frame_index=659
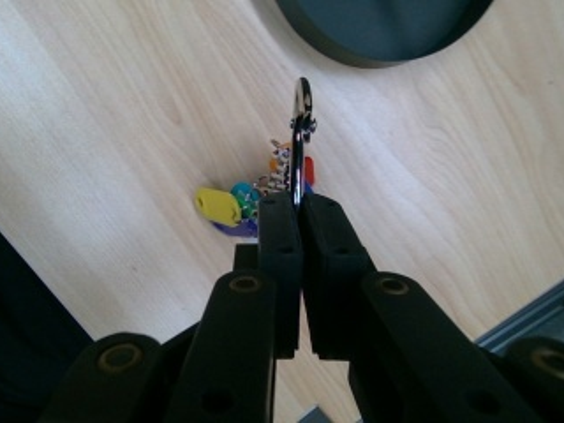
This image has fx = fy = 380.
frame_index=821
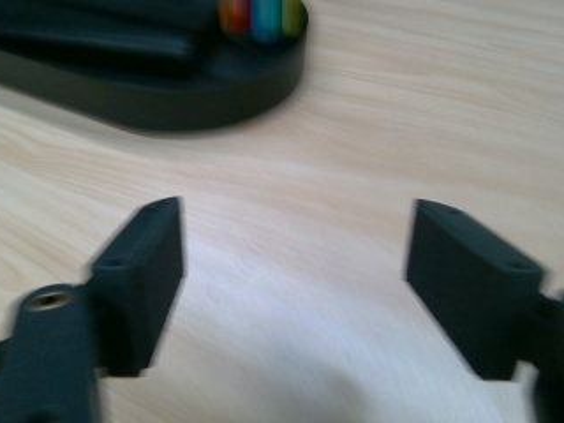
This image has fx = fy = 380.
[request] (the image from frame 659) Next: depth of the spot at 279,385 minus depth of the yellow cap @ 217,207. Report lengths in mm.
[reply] Roughly 53 mm.
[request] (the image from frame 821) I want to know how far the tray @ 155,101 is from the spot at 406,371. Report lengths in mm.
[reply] My estimate is 159 mm.
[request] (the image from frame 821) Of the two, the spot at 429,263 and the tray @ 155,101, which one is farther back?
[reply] The tray @ 155,101 is further away.
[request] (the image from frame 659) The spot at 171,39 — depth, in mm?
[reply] Close to 235 mm.
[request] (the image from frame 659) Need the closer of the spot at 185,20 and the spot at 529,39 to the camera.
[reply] The spot at 185,20 is the nearer one.
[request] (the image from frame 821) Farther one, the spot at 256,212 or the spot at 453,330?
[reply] The spot at 256,212 is the farther one.
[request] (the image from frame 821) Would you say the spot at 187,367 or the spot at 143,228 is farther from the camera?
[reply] I think the spot at 187,367.
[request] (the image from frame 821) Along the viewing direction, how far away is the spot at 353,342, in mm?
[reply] The depth is 138 mm.
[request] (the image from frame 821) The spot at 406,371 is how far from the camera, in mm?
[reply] It's roughly 133 mm from the lens.
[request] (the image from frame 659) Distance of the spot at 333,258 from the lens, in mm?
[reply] 80 mm or so.
